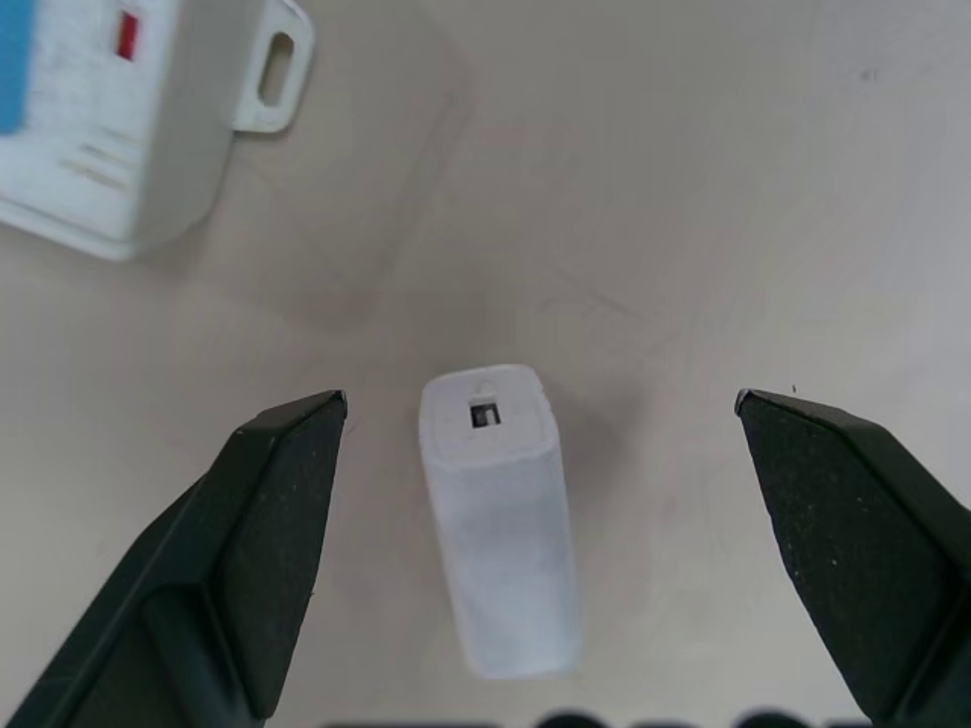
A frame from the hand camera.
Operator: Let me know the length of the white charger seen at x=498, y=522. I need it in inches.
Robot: 2.3 inches
